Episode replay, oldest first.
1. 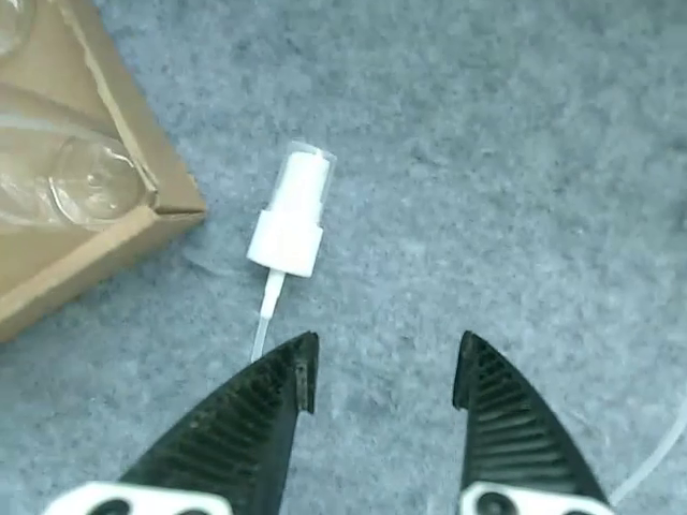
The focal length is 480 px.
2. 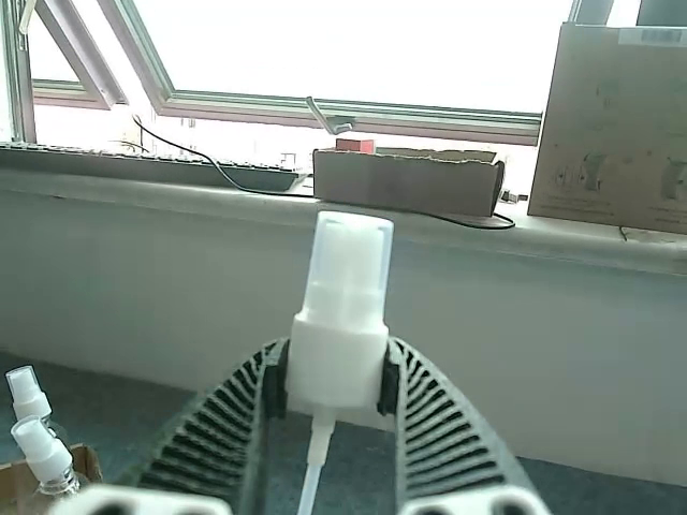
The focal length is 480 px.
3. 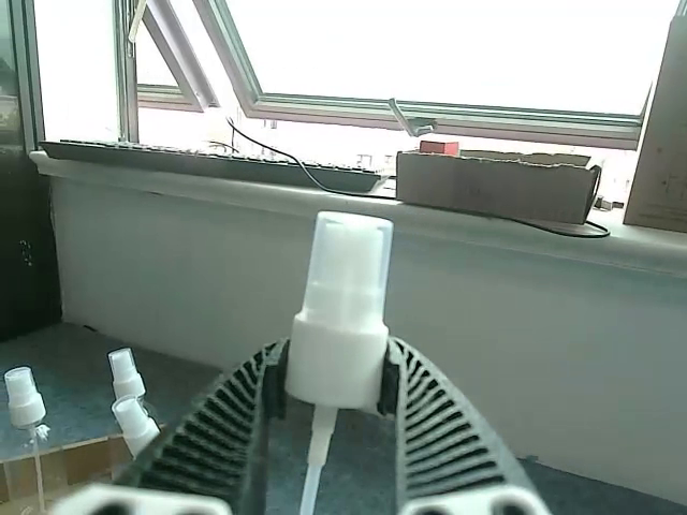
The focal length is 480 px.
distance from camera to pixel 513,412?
~0.525 meters.
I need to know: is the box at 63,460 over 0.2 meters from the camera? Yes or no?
Yes.
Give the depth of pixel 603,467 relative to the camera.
~0.502 meters.
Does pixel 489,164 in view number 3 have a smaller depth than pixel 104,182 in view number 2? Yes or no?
Yes.
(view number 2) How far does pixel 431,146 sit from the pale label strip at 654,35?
~0.456 meters.
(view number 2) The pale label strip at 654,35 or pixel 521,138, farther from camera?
Pixel 521,138.
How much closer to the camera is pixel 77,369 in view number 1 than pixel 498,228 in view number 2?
0.238 meters.
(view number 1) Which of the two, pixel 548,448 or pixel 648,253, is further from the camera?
Pixel 648,253.
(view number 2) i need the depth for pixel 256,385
~0.110 meters.
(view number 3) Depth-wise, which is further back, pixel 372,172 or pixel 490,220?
Pixel 372,172.
